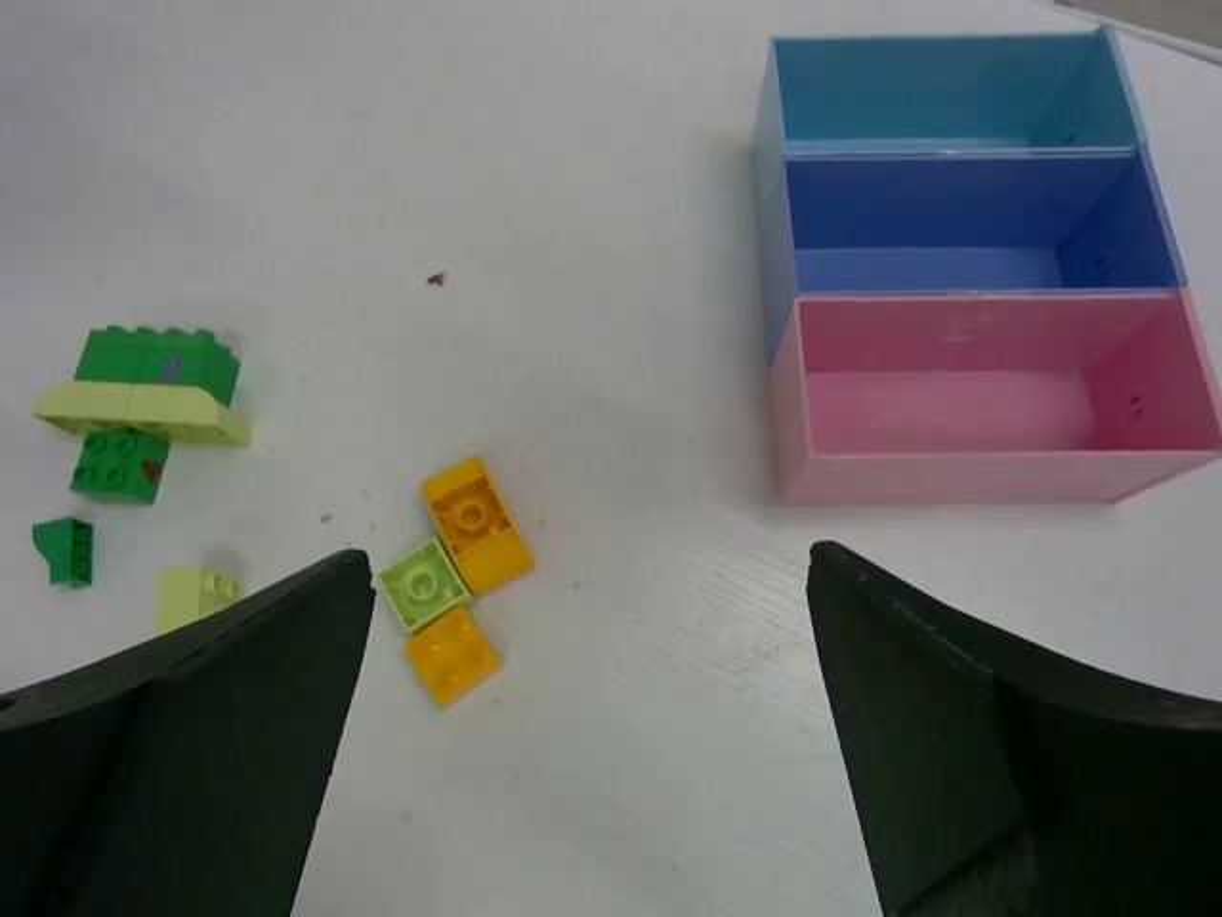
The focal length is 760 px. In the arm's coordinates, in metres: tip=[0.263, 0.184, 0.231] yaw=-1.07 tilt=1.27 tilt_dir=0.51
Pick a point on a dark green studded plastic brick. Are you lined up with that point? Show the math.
Dark green studded plastic brick: pixel (121, 467)
Spot straight below the gripper: (620, 685)
Gap right in the image: about -0.242 m
Gap up in the image: about 0.102 m
Image right, in the arm's axes = (cos(yaw), sin(yaw)) = (cos(-1.07), sin(-1.07)) = (0.480, -0.877)
Image up, in the arm's axes = (-sin(yaw), cos(yaw)) = (0.877, 0.480)
Move = gap right * image right + gap up * image up = -0.242 * (0.480, -0.877) + 0.102 * (0.877, 0.480) = (-0.027, 0.261) m
Goal = tip + move = (0.263, 0.184) + (-0.027, 0.261) = (0.236, 0.445) m
Distance to move = sqrt((-0.027)^2 + 0.261^2) = 0.262 m
Lined up (within 0.02 m)? 0.262 >= 0.02, so no
